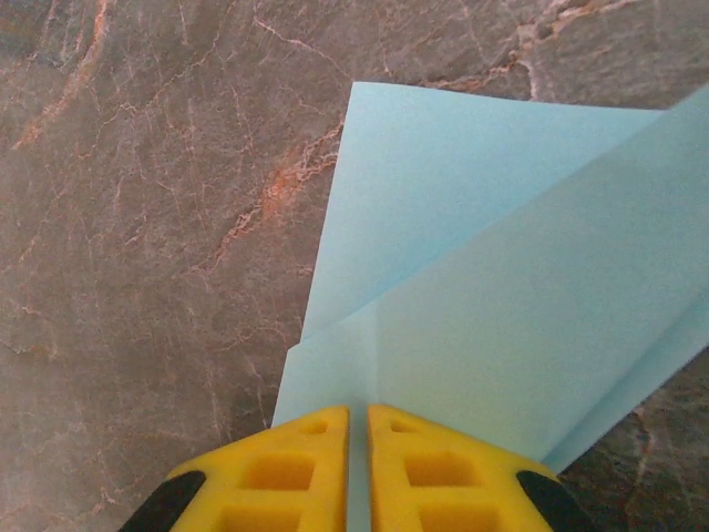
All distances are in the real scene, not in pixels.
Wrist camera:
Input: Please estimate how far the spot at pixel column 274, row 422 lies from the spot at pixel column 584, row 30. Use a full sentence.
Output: The distance separating the spot at pixel column 274, row 422 and the spot at pixel column 584, row 30 is roughly 11 cm.
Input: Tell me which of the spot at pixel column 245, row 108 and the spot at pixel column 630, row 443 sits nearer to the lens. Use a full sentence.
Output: Checking the spot at pixel column 245, row 108 against the spot at pixel column 630, row 443, the one with less depth is the spot at pixel column 630, row 443.
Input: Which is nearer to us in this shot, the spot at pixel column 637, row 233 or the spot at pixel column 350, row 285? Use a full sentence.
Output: Of the spot at pixel column 637, row 233 and the spot at pixel column 350, row 285, the camera is closer to the spot at pixel column 637, row 233.
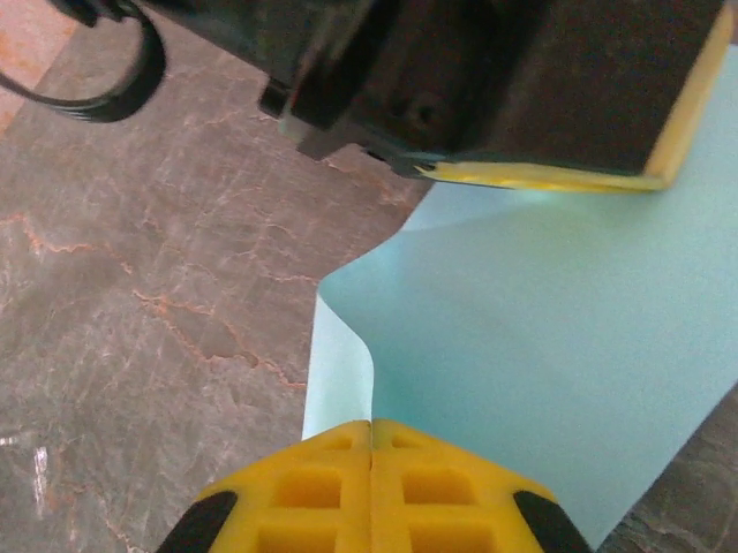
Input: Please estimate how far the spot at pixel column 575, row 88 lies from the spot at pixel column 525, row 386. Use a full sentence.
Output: The distance separating the spot at pixel column 575, row 88 and the spot at pixel column 525, row 386 is roughly 7 cm.
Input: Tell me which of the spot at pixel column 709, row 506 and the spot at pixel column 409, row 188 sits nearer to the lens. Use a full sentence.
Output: Checking the spot at pixel column 709, row 506 against the spot at pixel column 409, row 188, the one with less depth is the spot at pixel column 709, row 506.
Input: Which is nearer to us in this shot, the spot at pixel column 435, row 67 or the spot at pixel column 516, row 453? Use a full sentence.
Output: Of the spot at pixel column 435, row 67 and the spot at pixel column 516, row 453, the camera is closer to the spot at pixel column 435, row 67.
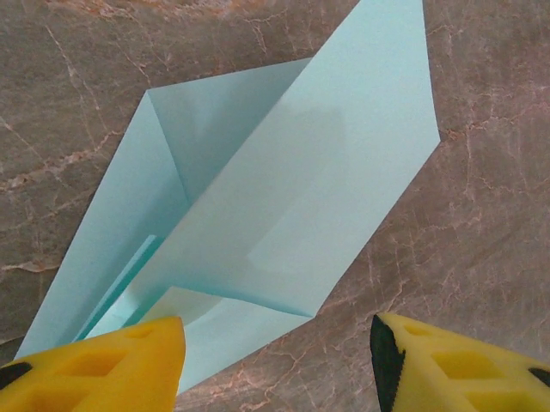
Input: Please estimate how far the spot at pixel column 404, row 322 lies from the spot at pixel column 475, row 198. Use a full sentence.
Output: The distance separating the spot at pixel column 404, row 322 and the spot at pixel column 475, row 198 is roughly 18 cm.
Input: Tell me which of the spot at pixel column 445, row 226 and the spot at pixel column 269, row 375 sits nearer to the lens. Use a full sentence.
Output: Checking the spot at pixel column 445, row 226 against the spot at pixel column 269, row 375, the one with less depth is the spot at pixel column 269, row 375.
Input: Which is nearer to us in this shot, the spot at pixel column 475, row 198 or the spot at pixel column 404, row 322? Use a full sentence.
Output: Of the spot at pixel column 475, row 198 and the spot at pixel column 404, row 322, the camera is closer to the spot at pixel column 404, row 322.
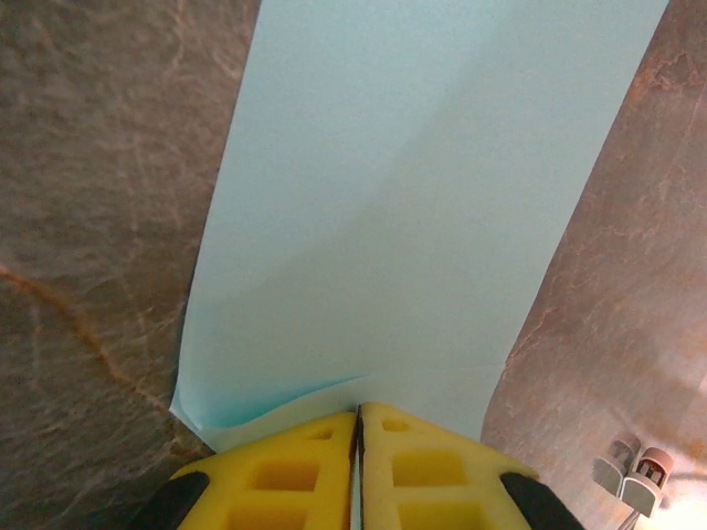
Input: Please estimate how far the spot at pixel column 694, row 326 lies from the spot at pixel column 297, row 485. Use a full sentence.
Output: The distance separating the spot at pixel column 694, row 326 and the spot at pixel column 297, row 485 is roughly 39 cm.
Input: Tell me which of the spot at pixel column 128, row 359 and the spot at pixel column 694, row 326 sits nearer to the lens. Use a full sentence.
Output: Checking the spot at pixel column 128, row 359 against the spot at pixel column 694, row 326, the one with less depth is the spot at pixel column 128, row 359.
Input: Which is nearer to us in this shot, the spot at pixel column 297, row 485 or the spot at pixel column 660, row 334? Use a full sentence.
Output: Of the spot at pixel column 297, row 485 and the spot at pixel column 660, row 334, the camera is closer to the spot at pixel column 297, row 485.
